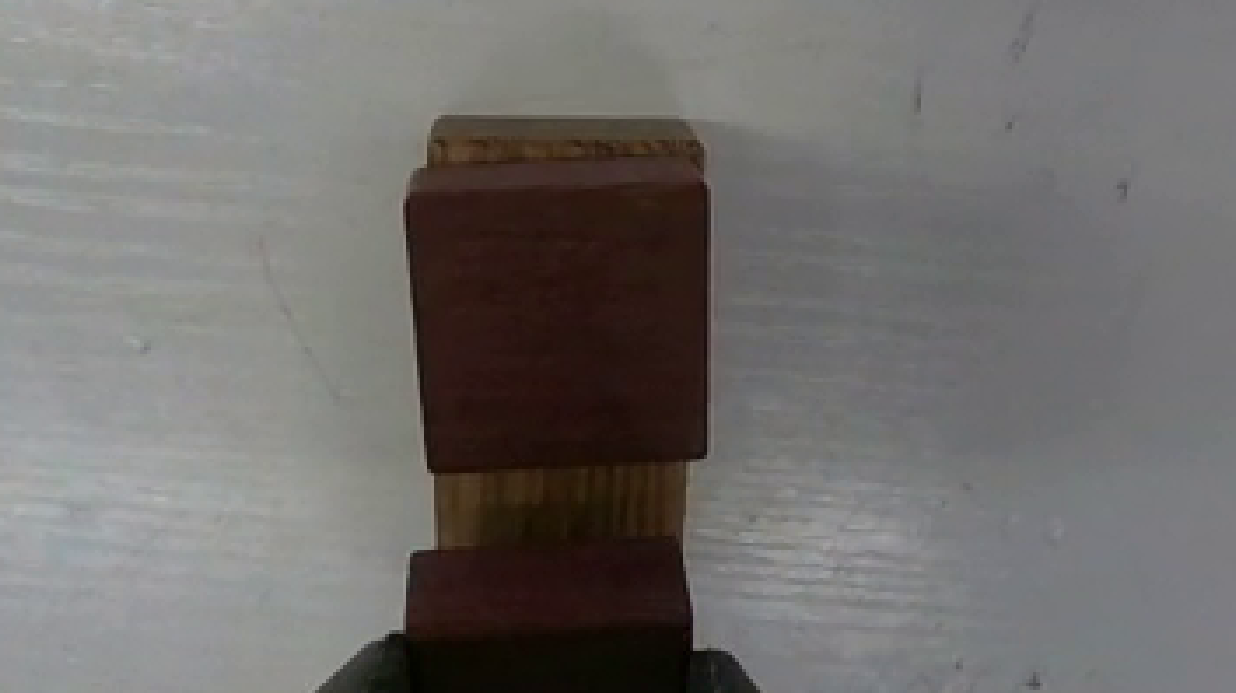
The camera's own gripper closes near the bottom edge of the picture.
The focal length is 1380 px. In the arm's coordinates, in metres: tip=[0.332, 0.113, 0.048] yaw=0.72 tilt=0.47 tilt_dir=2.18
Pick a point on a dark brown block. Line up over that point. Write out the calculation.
Dark brown block: at (551, 684)
Spot straight below the gripper: (547, 680)
Error right in the picture ≈ 0.001 m
Error up in the picture ≈ 0.002 m
Picture right, in the arm's axes = (cos(yaw), sin(yaw)) = (cos(0.72), sin(0.72)) = (0.752, 0.659)
Picture up, in the arm's axes = (-sin(yaw), cos(yaw)) = (-0.659, 0.752)
Move = error right × picture right + error up × picture up = 0.001 × (0.752, 0.659) + 0.002 × (-0.659, 0.752) = (-0.001, 0.002) m
Goal = tip + move = (0.332, 0.113) + (-0.001, 0.002) = (0.331, 0.115) m
Length of the move = √((-0.001)² + 0.002²) = 0.002 m
Lined up already (within 0.02 m)? 0.002 < 0.02, so yes
